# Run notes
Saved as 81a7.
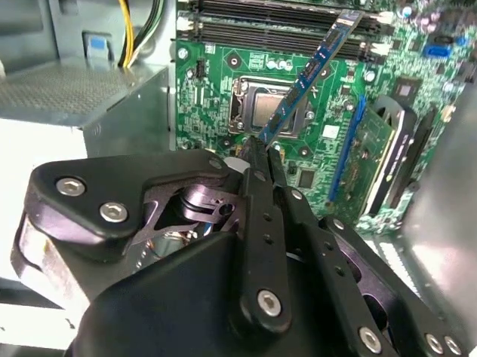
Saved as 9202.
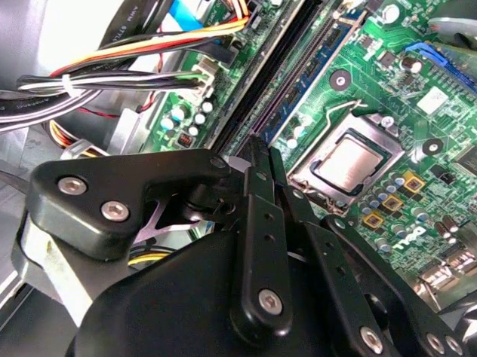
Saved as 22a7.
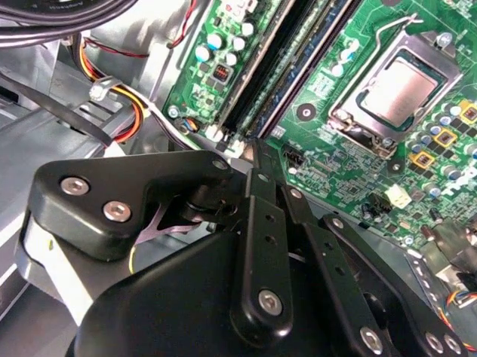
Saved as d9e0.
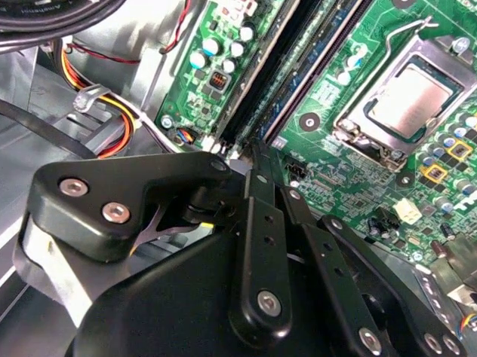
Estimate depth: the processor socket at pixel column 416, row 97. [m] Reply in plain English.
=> I'd estimate 0.158 m.
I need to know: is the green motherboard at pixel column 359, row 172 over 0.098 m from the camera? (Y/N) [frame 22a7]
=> Y
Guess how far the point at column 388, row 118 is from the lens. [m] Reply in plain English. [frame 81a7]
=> 0.215 m or so.
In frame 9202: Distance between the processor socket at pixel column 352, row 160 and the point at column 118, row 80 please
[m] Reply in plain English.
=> Estimated: 0.141 m.
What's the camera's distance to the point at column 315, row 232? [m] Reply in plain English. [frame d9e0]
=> 0.101 m or so.
